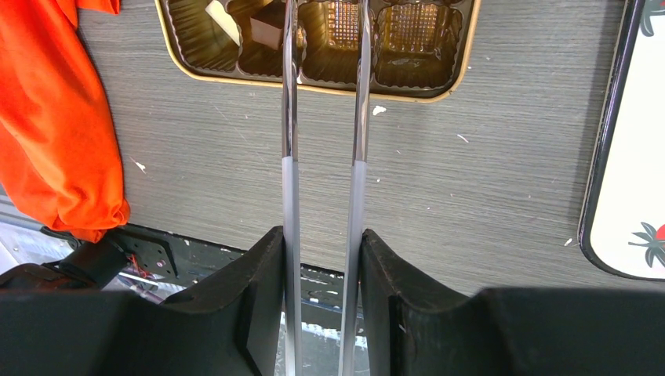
**Please say whether the chocolate at (267, 21) lies to the right of the robot's hand. Answer in JSON.**
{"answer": false}

**Relative to the gripper, is the gold tin at (423, 29) on the left? Answer in JSON.**
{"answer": false}

**For alignment with the orange cloth at (61, 166), is a rightward move of the end effector required? Answer in JSON.**
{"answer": false}

**Determine the axial distance between the fingertips and the chocolate at (267, 21). Use mm. Answer in JSON.**
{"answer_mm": 123}

**What is the remaining forward travel for the fingers to reach the orange cloth at (61, 166) (mm)? Answer in JSON.**
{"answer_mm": 150}

